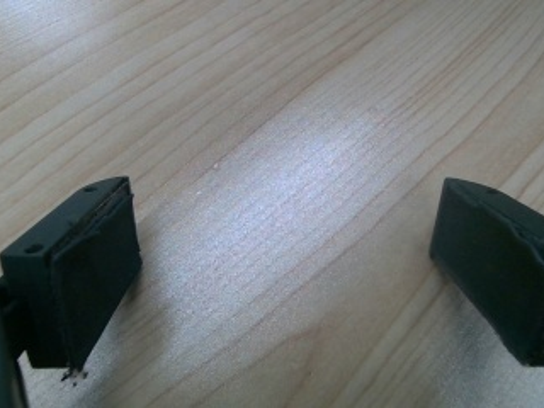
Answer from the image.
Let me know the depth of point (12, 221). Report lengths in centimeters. 10.3 centimeters.
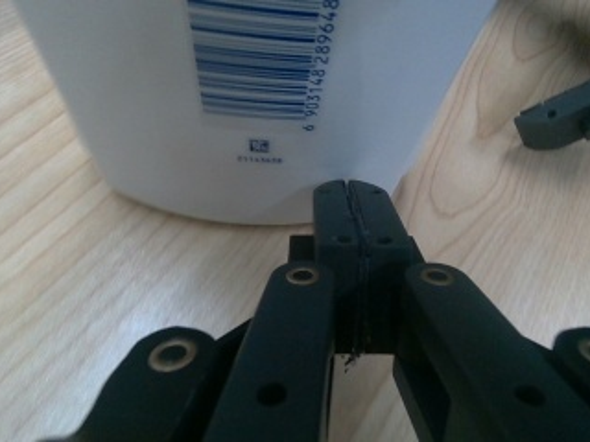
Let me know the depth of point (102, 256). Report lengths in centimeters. 11.7 centimeters.
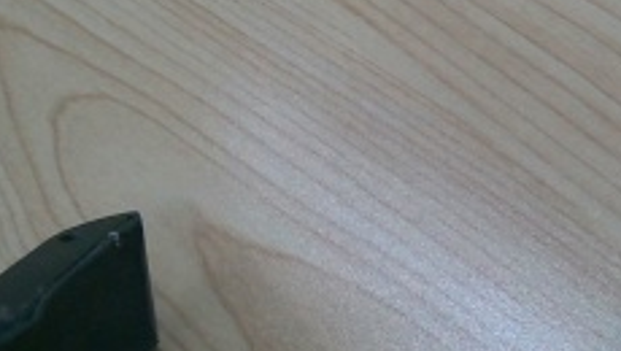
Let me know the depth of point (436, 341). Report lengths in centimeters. 9.3 centimeters.
